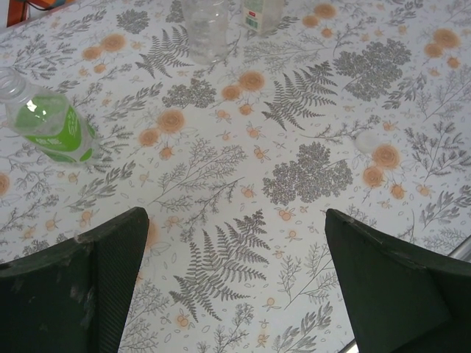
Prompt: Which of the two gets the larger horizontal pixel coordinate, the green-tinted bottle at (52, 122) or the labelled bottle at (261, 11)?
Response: the labelled bottle

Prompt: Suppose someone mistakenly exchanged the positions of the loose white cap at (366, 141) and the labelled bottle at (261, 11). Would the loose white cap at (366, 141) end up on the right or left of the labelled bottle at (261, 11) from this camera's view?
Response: left

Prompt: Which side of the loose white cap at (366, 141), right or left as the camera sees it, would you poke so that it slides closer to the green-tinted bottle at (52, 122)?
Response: right

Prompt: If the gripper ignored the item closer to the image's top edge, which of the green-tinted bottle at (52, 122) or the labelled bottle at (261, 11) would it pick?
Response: the green-tinted bottle

